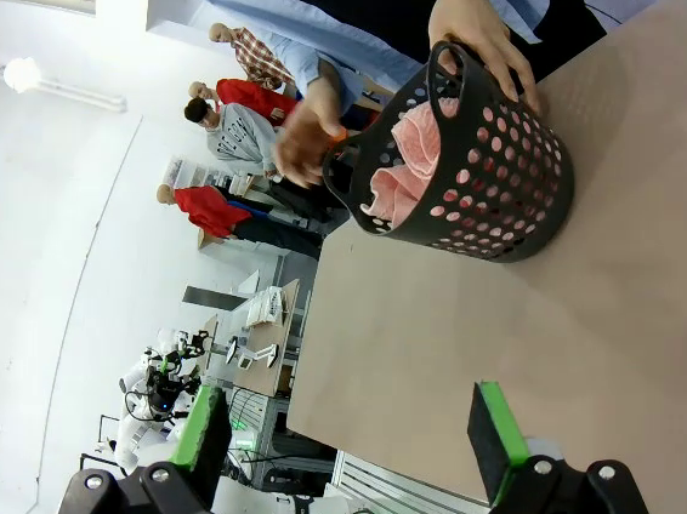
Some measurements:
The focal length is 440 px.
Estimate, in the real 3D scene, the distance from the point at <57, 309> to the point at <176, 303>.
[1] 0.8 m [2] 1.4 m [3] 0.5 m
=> 2
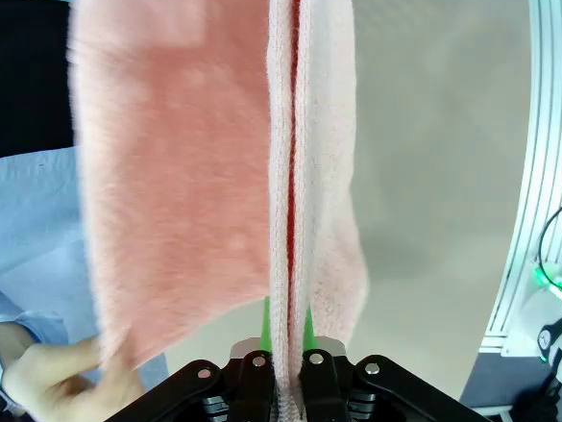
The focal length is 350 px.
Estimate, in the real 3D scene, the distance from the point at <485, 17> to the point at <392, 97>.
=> 0.2 m
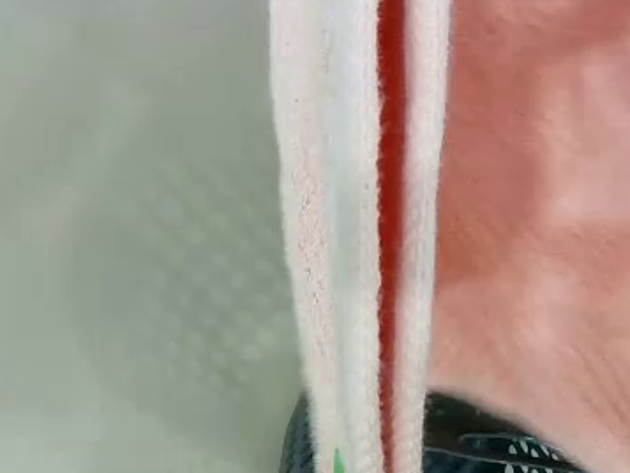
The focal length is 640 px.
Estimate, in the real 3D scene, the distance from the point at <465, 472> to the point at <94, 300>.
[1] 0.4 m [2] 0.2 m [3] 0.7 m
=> 1
